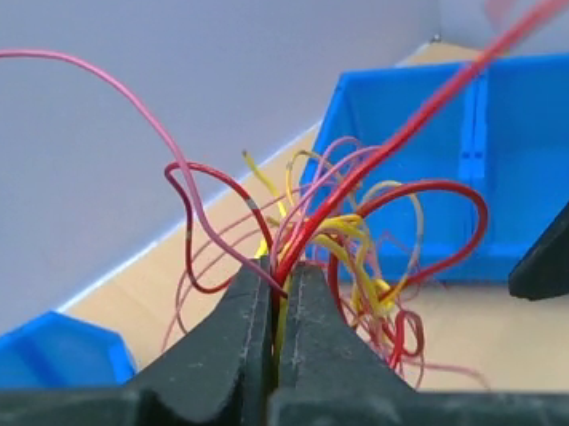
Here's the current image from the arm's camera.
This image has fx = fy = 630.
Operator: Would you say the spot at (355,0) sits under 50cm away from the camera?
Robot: no
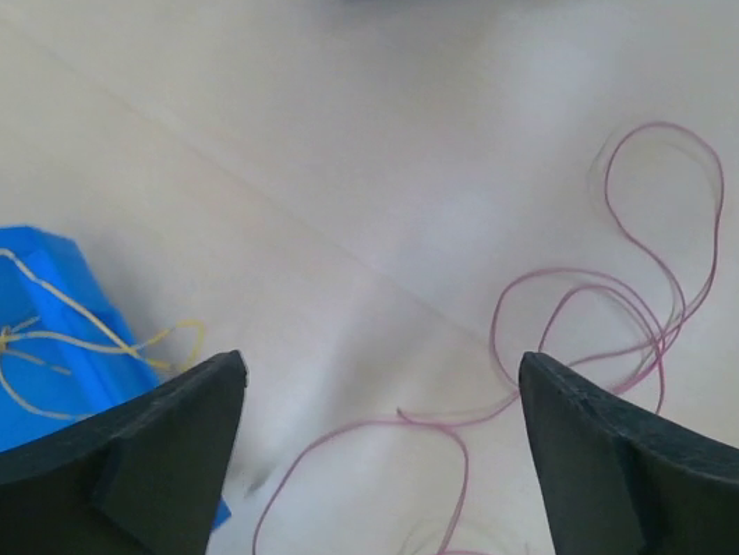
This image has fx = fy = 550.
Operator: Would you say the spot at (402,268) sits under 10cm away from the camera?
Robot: no
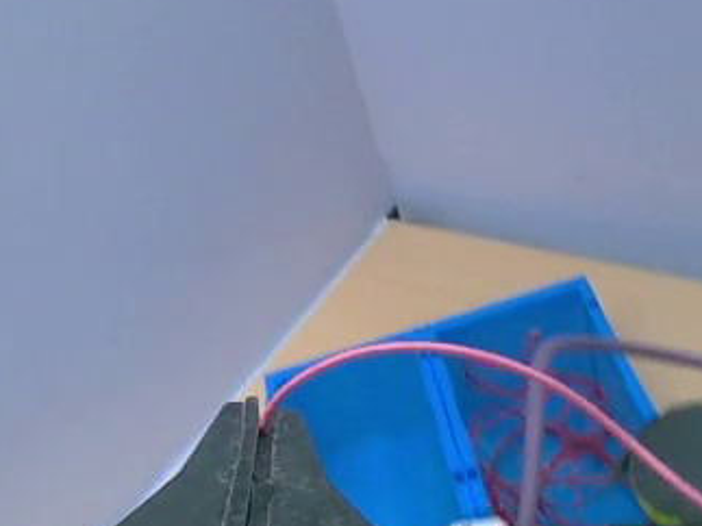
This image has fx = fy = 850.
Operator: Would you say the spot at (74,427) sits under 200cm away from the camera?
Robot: yes
